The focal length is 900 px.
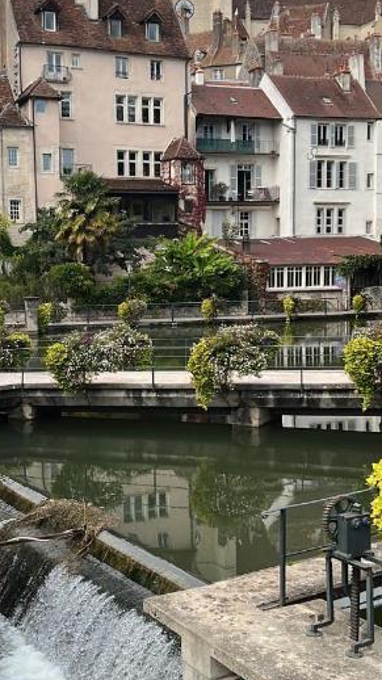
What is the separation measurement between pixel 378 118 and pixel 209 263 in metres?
16.9

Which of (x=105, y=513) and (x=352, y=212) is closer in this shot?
(x=105, y=513)

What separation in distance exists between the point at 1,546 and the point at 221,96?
44821mm

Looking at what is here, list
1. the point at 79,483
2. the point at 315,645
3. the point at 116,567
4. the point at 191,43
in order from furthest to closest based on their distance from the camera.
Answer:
1. the point at 191,43
2. the point at 79,483
3. the point at 116,567
4. the point at 315,645

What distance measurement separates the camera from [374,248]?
51916 mm

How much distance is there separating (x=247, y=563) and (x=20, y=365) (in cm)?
1194

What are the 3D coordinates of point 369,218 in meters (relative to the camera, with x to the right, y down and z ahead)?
(10.81, -7.38, 55.14)

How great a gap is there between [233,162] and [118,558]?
142 ft

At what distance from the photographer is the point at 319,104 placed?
54.0 meters

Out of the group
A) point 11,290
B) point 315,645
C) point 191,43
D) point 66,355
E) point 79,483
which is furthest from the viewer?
point 191,43

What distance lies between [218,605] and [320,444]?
1329 cm

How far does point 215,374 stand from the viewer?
21101 millimetres

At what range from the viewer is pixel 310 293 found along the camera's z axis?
48.7m

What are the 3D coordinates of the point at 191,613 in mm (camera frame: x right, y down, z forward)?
(-3, 2460, 8181)

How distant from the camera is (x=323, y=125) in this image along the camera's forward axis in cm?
5370

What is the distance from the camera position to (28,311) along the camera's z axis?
3759 centimetres

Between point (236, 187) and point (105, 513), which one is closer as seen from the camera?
point (105, 513)

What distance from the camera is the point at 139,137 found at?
51023 millimetres

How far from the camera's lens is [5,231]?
1738 inches

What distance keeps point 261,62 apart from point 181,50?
39.6 ft

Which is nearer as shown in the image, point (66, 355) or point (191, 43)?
point (66, 355)

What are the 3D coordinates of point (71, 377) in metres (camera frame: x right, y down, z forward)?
(-2.97, 0.93, 22.35)

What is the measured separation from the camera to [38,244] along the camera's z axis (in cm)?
4337
